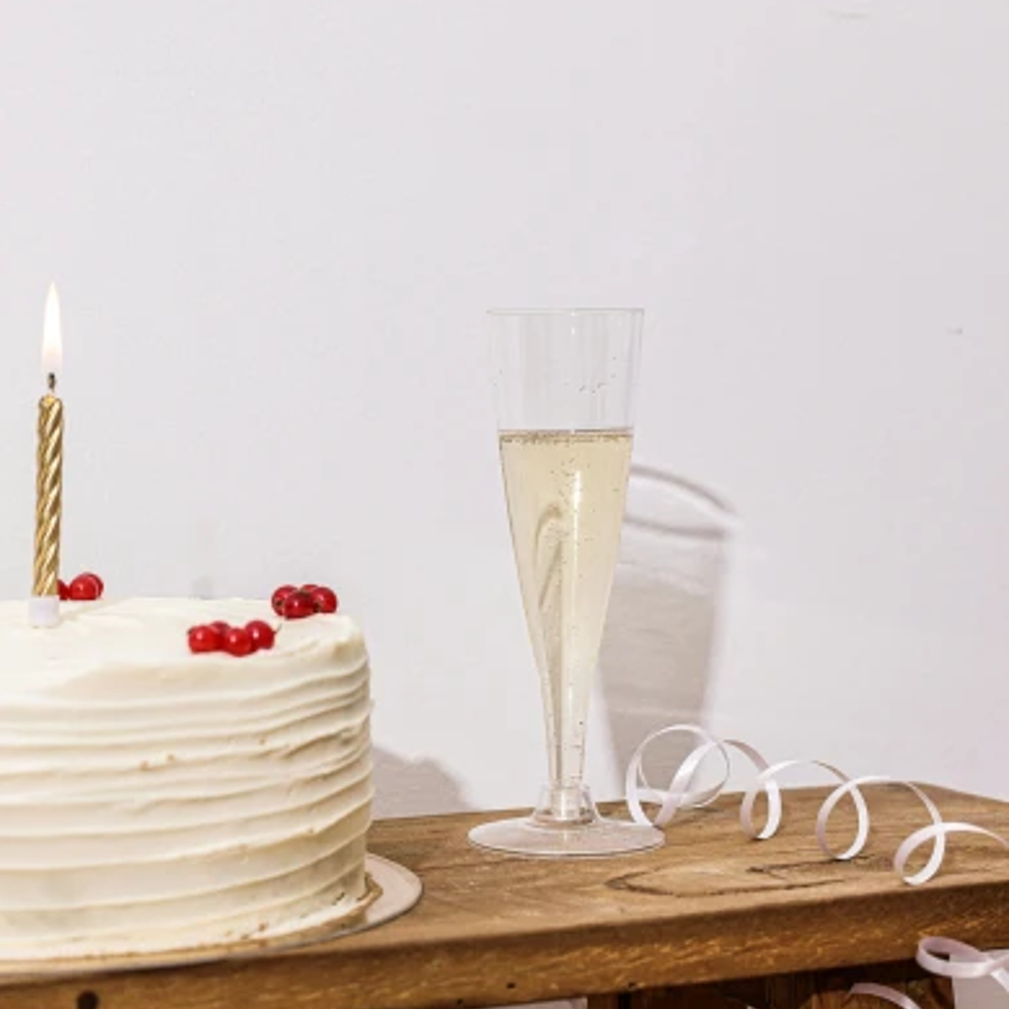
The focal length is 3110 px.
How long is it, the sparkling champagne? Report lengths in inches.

5.2 inches

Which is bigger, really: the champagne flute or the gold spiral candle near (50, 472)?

the champagne flute

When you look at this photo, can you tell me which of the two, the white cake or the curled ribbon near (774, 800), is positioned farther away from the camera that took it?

the curled ribbon

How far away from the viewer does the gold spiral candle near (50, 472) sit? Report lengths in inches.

38.3 inches

